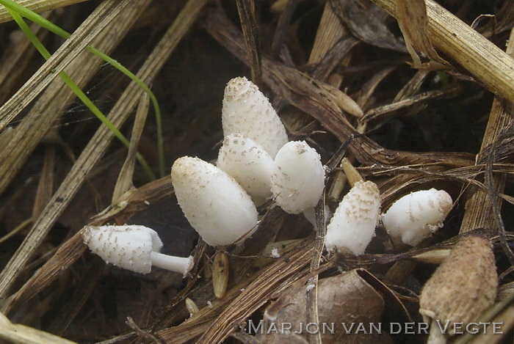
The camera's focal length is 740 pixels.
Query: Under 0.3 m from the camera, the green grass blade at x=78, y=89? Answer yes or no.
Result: Yes
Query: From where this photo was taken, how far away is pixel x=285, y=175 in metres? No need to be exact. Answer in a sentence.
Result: The depth is 0.11 m.
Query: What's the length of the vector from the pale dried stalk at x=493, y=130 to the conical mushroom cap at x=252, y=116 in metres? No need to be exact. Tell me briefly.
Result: roughly 0.04 m
